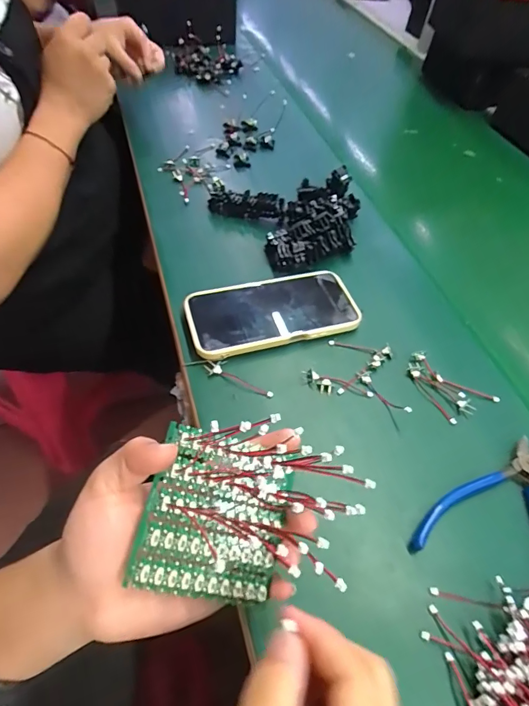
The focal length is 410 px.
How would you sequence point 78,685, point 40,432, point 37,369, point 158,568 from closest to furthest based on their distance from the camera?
1. point 158,568
2. point 78,685
3. point 37,369
4. point 40,432

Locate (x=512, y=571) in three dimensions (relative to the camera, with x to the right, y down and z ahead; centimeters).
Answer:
(18.1, 15.9, 30.1)

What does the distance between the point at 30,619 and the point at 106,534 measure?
66mm

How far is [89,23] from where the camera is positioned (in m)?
0.50

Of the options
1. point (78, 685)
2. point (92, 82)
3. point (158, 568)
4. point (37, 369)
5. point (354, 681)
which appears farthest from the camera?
point (37, 369)

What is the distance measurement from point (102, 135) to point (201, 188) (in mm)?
175

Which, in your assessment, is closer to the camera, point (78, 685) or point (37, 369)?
point (78, 685)

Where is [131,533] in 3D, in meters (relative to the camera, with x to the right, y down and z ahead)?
(-0.073, 0.098, 0.226)

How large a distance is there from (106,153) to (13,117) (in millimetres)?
153

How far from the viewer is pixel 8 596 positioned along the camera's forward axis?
9.60 inches

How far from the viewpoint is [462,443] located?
1.184 ft

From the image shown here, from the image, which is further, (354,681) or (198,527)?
(198,527)

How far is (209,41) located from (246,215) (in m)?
0.53

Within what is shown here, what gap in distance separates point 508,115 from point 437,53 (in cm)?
25.0

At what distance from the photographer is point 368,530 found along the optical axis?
30.7 cm

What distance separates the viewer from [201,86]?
0.78 metres

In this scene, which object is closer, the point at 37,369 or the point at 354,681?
the point at 354,681

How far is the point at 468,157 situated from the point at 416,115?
411 millimetres

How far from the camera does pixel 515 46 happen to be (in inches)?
29.57

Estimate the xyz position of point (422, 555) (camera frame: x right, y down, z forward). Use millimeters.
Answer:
(116, 148, 304)

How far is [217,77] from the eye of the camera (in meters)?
0.79

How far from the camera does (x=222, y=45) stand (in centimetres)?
83.8

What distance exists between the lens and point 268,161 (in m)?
0.65
